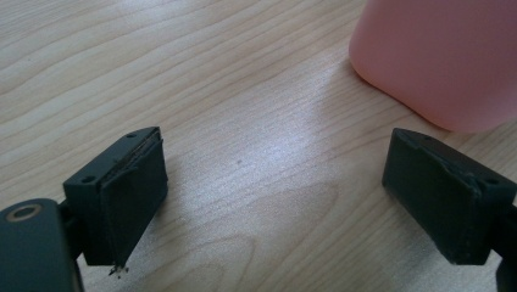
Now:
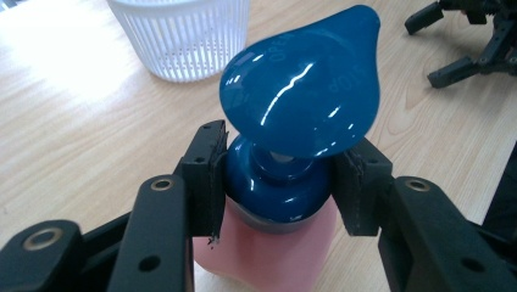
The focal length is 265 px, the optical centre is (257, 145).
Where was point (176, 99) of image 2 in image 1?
out of view
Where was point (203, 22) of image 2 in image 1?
out of view
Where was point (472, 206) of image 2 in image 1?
out of view
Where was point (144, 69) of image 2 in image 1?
out of view
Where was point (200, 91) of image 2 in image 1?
out of view
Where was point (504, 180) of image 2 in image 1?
out of view
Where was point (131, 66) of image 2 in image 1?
out of view
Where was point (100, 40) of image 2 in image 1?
out of view
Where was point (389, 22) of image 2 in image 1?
out of view
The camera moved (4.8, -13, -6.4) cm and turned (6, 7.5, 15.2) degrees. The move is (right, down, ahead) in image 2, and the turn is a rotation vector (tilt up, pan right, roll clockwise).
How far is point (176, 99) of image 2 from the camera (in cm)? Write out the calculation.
In image 1: out of view, so can't triangulate
Depth by eye ~ 28.6 cm
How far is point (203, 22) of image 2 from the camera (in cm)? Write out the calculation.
In image 1: out of view, so can't triangulate
Depth by eye ~ 23.8 cm
